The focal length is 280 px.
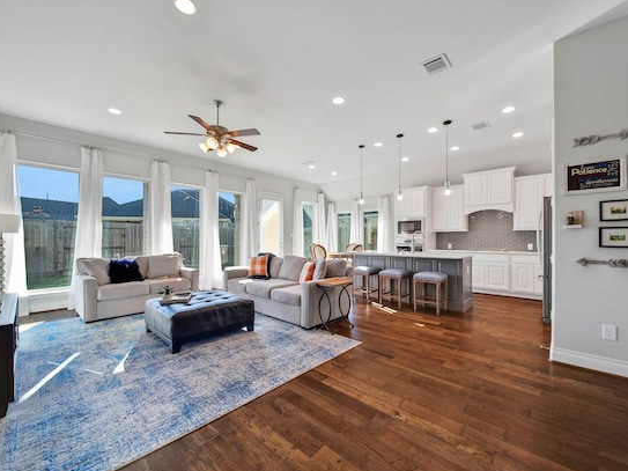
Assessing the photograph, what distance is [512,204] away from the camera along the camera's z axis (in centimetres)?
544

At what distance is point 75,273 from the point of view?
15.0ft

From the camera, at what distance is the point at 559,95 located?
259cm

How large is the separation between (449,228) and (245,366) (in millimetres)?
5477

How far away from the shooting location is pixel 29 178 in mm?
4565

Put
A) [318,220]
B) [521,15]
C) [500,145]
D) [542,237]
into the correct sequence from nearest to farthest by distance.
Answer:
1. [521,15]
2. [542,237]
3. [500,145]
4. [318,220]

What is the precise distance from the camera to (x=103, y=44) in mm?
2645

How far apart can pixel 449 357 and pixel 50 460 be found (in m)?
3.01

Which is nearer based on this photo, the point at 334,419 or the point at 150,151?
the point at 334,419

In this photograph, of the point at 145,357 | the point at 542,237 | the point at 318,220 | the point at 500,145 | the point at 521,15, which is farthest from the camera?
the point at 318,220

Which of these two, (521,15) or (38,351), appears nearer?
(521,15)

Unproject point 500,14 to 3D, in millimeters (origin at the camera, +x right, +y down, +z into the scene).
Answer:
(1493, -1764, 2227)

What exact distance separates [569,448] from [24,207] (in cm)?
684

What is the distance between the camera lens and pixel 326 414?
6.27 feet

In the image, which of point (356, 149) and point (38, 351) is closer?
point (38, 351)

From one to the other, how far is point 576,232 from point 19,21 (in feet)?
16.9

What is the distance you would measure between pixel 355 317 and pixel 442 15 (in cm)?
354

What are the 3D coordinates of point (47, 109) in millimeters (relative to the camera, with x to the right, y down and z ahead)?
(-3682, -1747, 4021)

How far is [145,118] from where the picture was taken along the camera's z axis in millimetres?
4283

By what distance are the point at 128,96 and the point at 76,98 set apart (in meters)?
0.71

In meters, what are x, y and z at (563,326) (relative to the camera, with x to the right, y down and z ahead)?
(2.35, 0.86, 2.60)

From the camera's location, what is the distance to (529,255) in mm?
5133

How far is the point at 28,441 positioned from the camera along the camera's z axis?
1698 mm
